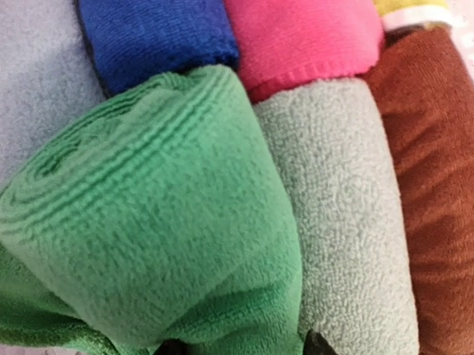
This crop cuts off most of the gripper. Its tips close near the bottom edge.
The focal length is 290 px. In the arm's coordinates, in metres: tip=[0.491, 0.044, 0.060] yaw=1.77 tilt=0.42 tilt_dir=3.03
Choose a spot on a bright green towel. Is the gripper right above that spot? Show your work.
Bright green towel: pixel (162, 219)
Going straight down, the gripper lands at: (245, 345)
Offset right in the image ≈ -0.022 m
Offset up in the image ≈ 0.049 m
Image right, in the arm's axes = (cos(yaw), sin(yaw)) = (cos(1.77), sin(1.77)) = (-0.198, 0.980)
Image up, in the arm's axes = (-sin(yaw), cos(yaw)) = (-0.980, -0.198)
Move = offset right * image right + offset up * image up = -0.022 * (-0.198, 0.980) + 0.049 * (-0.980, -0.198) = (-0.044, -0.031) m
New position = tip + move = (0.491, 0.044) + (-0.044, -0.031) = (0.447, 0.013) m
Length of the move = sqrt((-0.044)^2 + (-0.031)^2) = 0.054 m
Lined up (within 0.02 m)? 0.054 >= 0.02, so no
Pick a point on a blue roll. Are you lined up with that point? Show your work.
Blue roll: pixel (157, 35)
Going straight down, the gripper lands at: (245, 345)
Offset right in the image ≈ -0.027 m
Offset up in the image ≈ 0.099 m
Image right, in the arm's axes = (cos(yaw), sin(yaw)) = (cos(1.77), sin(1.77)) = (-0.198, 0.980)
Image up, in the arm's axes = (-sin(yaw), cos(yaw)) = (-0.980, -0.198)
Move = offset right * image right + offset up * image up = -0.027 * (-0.198, 0.980) + 0.099 * (-0.980, -0.198) = (-0.092, -0.046) m
New position = tip + move = (0.491, 0.044) + (-0.092, -0.046) = (0.399, -0.002) m
Length of the move = sqrt((-0.092)^2 + (-0.046)^2) = 0.103 m
Lined up (within 0.02 m)? 0.103 >= 0.02, so no
